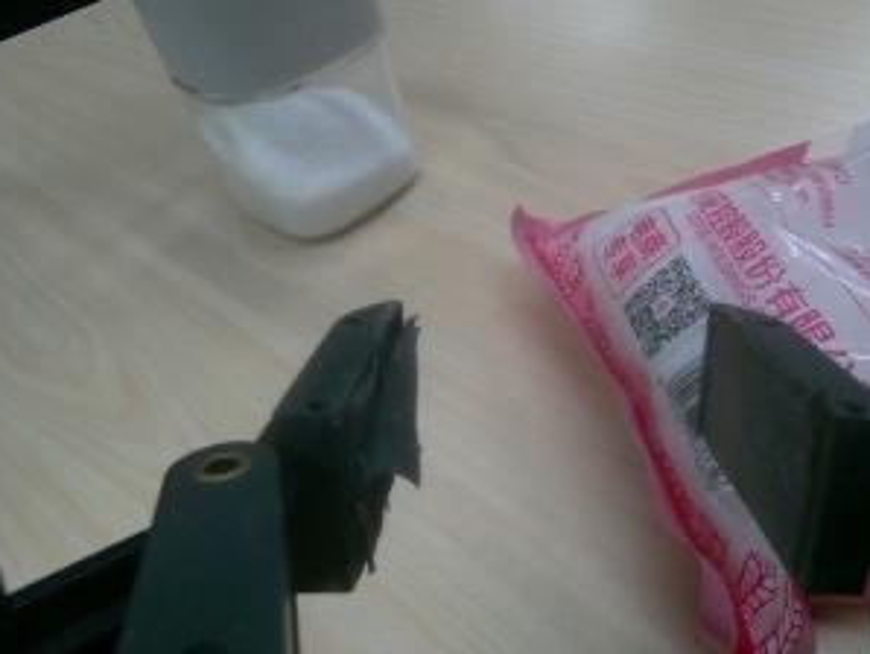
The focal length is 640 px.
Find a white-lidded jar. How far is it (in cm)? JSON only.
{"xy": [261, 21], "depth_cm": 20.3}
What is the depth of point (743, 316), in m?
0.094
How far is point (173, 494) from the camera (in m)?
0.061
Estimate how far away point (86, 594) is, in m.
0.062
